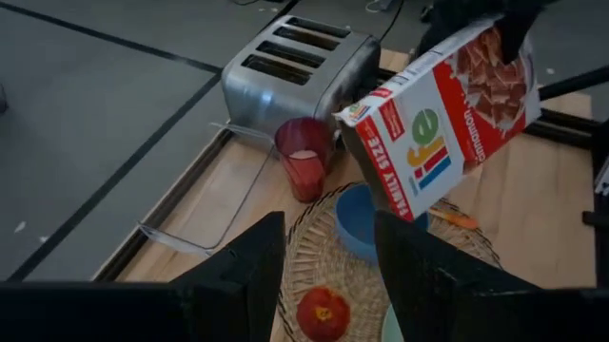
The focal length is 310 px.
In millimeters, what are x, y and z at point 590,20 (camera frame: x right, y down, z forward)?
(2259, -1222, 2433)

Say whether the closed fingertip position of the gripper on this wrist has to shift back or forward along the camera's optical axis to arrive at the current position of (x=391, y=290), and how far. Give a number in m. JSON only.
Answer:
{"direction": "back", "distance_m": 0.018}

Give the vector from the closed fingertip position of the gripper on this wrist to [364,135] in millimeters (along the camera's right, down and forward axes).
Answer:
(62, -67, 271)

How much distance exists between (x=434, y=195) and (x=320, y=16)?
260.0cm

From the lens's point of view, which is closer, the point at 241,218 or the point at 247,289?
the point at 247,289

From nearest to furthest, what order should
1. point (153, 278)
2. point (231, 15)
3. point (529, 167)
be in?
point (153, 278), point (529, 167), point (231, 15)

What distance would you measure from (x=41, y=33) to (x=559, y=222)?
3.741 metres

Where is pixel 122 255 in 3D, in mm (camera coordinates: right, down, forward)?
(-326, 144, 541)

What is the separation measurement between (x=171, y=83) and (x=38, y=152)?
2.986ft

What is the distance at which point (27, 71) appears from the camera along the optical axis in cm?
234.6

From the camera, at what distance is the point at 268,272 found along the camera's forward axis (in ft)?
0.256

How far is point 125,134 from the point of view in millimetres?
1908

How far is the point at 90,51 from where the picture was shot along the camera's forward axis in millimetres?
2475

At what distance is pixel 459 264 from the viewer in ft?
0.220

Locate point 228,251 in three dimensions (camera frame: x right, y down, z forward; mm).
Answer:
(-18, 18, 73)

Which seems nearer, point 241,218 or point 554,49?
point 241,218

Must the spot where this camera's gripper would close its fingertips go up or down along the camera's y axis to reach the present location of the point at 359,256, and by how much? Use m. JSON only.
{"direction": "down", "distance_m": 0.122}

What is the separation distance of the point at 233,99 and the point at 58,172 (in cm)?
173.1

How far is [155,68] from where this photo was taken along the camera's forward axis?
230.4 centimetres

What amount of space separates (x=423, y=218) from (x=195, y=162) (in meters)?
0.462

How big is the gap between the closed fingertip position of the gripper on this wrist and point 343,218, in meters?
0.405

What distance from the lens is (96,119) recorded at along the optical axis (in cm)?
200.1

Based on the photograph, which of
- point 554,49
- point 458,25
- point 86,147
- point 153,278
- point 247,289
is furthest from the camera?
point 554,49

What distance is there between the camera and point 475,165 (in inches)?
18.82

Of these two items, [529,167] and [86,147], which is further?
[86,147]

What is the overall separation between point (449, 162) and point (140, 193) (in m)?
1.628

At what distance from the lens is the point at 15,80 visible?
2.283 meters
